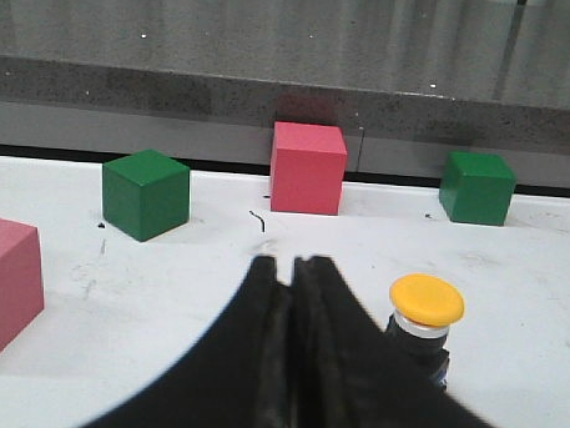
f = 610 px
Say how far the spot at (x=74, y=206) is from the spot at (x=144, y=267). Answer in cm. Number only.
10.3
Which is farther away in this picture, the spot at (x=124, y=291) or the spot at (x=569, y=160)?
spot at (x=569, y=160)
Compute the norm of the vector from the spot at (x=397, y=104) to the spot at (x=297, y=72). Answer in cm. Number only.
9.9
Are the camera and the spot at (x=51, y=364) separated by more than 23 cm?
yes
